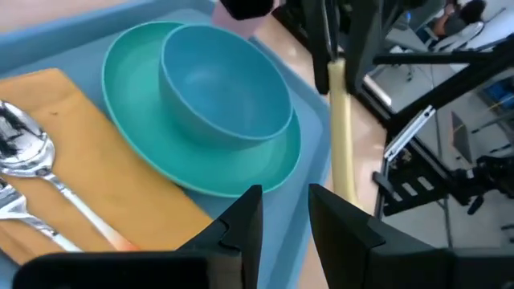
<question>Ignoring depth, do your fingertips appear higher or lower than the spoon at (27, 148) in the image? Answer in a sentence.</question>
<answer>In the image, the fingertips appear lower than the spoon at (27, 148).</answer>
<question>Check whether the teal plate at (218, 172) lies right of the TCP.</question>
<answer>no</answer>
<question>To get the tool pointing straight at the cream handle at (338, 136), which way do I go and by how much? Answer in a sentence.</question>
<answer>For a straight-on approach to the cream handle at (338, 136), shift the end effector 0.028 metres to the right and 0.017 metres up.</answer>
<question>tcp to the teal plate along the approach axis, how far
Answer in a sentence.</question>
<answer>The forward offset of the teal plate from the gripper's fingertips along the approach axis is 0.173 metres.</answer>
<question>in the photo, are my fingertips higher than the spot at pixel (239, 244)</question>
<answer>Yes.</answer>
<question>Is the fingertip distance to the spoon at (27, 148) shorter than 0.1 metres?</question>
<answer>no</answer>
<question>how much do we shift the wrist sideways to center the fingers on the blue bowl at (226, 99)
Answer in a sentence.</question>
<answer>The lateral shift required before the jaws line up with the blue bowl is 0.054 metres to the left.</answer>
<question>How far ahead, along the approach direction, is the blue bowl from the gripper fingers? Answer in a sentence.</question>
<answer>The remaining forward travel before the fingers are even with the blue bowl is 0.244 metres.</answer>
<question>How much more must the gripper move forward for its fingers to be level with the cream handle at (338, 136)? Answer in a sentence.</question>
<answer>Counting only the direction the gripper points, the cream handle at (338, 136) is ahead of the jaw tips by 0.024 metres.</answer>
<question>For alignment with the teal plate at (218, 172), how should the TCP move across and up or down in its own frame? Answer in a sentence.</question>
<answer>To center the teal plate at (218, 172) on the tool axis, the gripper moves 0.057 metres to the left and 0.073 metres down.</answer>
